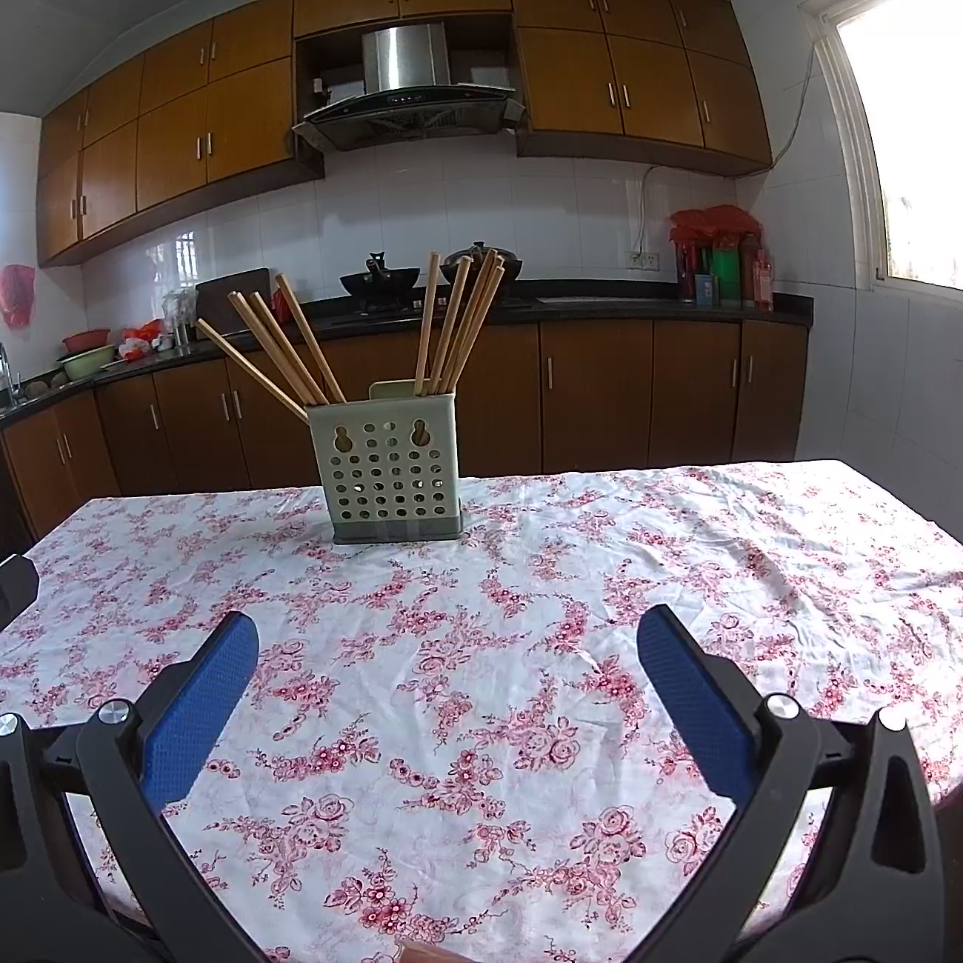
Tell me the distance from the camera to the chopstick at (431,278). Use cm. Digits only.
29.6

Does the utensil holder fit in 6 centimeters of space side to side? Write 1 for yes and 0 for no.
0

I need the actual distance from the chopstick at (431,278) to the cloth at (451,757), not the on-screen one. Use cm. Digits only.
30.3

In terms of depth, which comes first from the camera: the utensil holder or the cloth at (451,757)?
cloth

